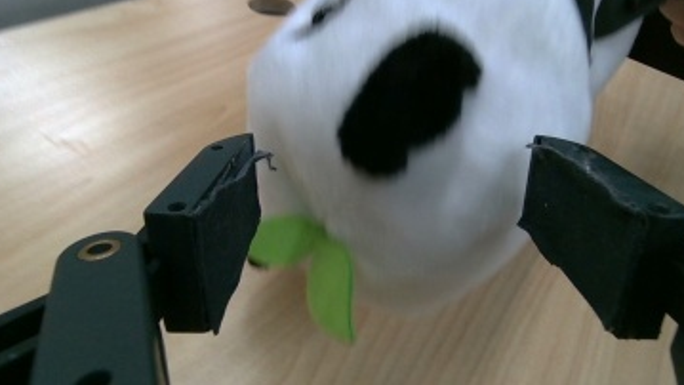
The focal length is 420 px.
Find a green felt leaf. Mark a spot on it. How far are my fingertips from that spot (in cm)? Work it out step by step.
Where the fingertips would meet: at (387, 163), depth ≈ 11.2 cm
Green felt leaf: at (286, 235), depth ≈ 14.9 cm
Forward = object depth - fingertip depth = 14.9 - 11.2 = 3.7 cm
Right of the fingertips ≈ -3.3 cm
Down from the fingertips ≈ 2.6 cm
Total distance = √(forward² + right² + down²) = √(3.7² + (-3.3)² + 2.6²) = 5.6 cm
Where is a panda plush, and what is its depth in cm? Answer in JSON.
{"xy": [435, 60], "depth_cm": 12.3}
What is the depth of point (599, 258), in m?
0.075
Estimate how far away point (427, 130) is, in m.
0.125
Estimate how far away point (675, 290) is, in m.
0.067
